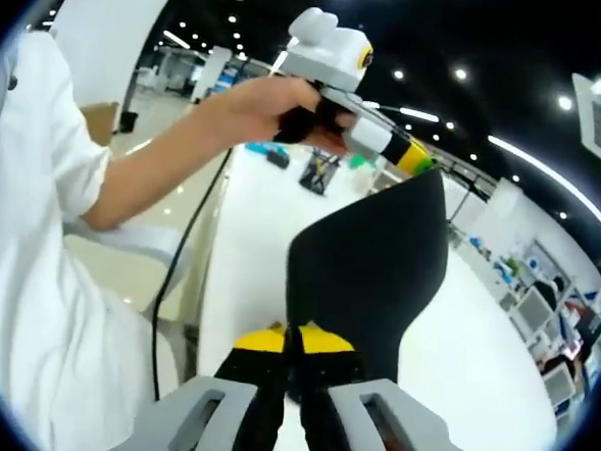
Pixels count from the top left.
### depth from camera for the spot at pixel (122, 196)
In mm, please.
~189 millimeters

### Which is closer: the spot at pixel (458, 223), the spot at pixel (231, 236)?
the spot at pixel (231, 236)

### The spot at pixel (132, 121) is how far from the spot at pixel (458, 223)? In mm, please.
~7333 millimeters

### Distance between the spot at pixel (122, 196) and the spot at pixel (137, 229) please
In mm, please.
~106 millimeters

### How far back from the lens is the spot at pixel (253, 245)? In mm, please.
~281 millimeters

